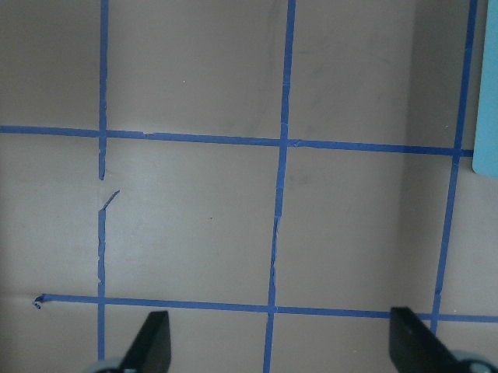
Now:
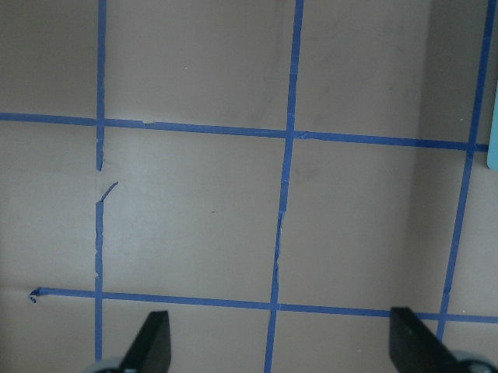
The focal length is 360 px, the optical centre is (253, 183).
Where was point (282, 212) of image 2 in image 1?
[277, 217]
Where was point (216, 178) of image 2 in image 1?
[214, 185]
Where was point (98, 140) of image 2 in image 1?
[100, 150]
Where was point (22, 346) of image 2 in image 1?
[27, 352]
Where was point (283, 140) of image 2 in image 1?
[277, 148]
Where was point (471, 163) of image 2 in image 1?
[457, 168]
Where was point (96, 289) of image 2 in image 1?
[98, 295]
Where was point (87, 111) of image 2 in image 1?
[90, 123]
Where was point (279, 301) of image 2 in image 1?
[276, 304]
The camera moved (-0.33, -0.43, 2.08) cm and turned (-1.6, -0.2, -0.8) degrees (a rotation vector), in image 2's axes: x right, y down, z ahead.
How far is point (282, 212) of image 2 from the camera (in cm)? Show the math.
In image 1: (277, 217)
Lens distortion: small
Corrected for the turn = (277, 217) rotated by (1.6, 0.2, 0.8) degrees = (278, 207)
Disparity in y = 207 - 212 = -5 px, too small to triangulate
Depth by eye ~ 48.5 cm
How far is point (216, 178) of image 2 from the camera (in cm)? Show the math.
In image 1: (214, 185)
Lens distortion: small
Corrected for the turn = (214, 185) rotated by (1.6, 0.2, 0.8) degrees = (215, 174)
Disparity in y = 174 - 178 = -4 px, too small to triangulate
Depth by eye ~ 47.7 cm
